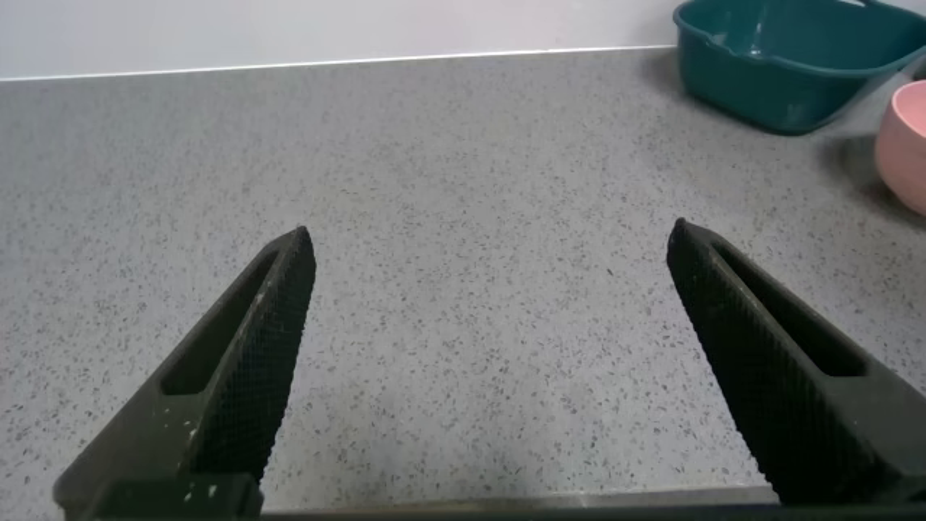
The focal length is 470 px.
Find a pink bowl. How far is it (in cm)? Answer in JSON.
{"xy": [902, 136], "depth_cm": 35.5}
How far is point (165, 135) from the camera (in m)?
0.503
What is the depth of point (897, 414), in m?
0.067
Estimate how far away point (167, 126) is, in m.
0.516
